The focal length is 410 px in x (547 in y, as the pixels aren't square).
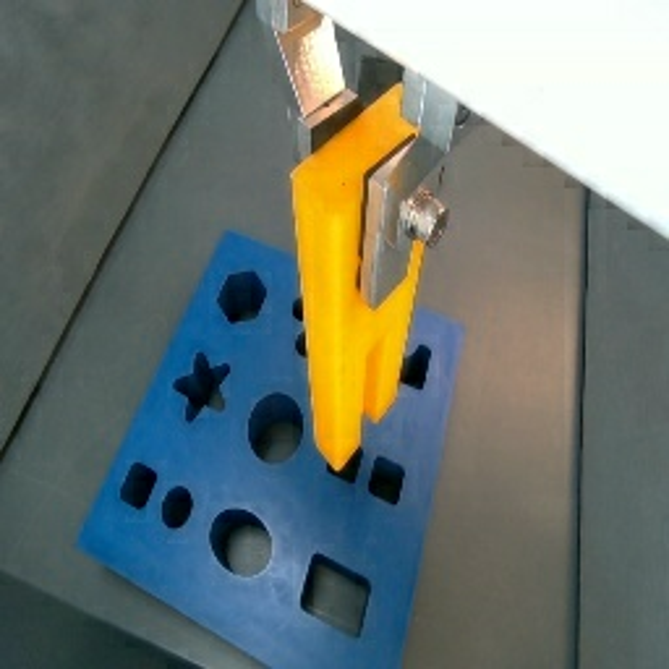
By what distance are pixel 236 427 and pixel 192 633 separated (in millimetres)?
122

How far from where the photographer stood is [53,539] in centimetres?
33.4

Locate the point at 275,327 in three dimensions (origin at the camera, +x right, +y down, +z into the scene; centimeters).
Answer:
(-4.3, -0.6, 34.8)

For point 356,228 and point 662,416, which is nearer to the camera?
point 356,228

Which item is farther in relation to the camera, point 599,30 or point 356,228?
point 356,228

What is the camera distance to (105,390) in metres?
0.383

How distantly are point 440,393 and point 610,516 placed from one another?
0.150 m

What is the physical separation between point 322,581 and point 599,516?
0.222 meters

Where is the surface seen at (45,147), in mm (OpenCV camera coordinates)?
(-279, -141, 402)

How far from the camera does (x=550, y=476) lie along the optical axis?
0.348 meters

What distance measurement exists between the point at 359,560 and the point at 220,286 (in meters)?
0.207

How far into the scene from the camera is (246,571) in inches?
12.72

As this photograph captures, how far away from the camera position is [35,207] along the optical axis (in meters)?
0.391

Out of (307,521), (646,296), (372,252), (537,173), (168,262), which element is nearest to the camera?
(372,252)

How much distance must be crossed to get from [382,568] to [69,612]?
9.39 inches

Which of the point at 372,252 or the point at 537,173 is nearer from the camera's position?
the point at 372,252

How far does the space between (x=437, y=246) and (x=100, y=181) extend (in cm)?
36.6

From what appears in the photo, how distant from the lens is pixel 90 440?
1.200 feet

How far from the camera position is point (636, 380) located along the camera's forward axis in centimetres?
34.2

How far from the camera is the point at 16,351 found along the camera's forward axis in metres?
0.371

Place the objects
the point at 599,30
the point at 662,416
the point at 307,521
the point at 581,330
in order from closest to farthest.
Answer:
the point at 599,30, the point at 307,521, the point at 662,416, the point at 581,330

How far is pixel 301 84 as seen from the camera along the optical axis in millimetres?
123

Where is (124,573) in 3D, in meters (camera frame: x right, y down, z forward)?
(-0.139, 0.122, 0.278)
